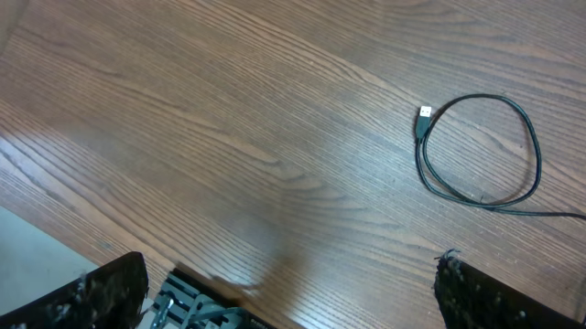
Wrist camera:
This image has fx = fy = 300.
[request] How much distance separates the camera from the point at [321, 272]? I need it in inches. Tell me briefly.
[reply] Roughly 16 inches.
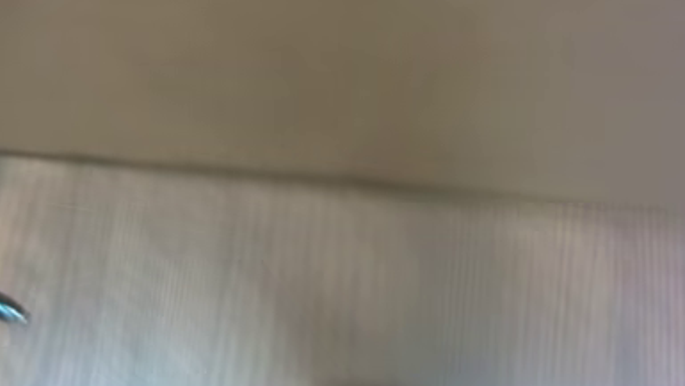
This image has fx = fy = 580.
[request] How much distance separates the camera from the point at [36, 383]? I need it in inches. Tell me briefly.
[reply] Roughly 11 inches.
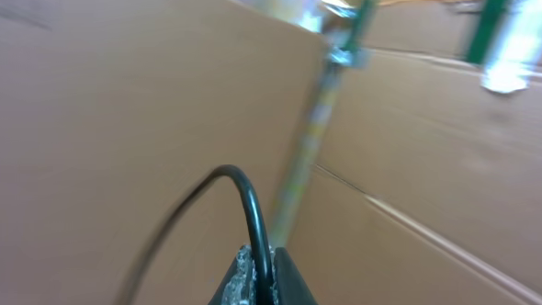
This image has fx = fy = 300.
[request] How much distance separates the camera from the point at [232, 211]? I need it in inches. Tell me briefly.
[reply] Roughly 29 inches.
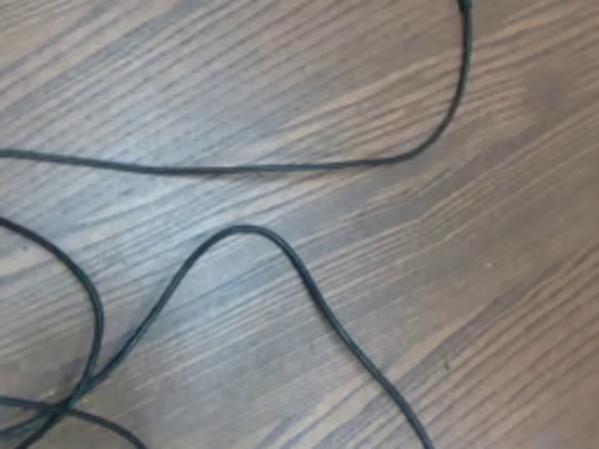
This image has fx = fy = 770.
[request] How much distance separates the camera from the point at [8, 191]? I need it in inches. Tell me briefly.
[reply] Roughly 18 inches.
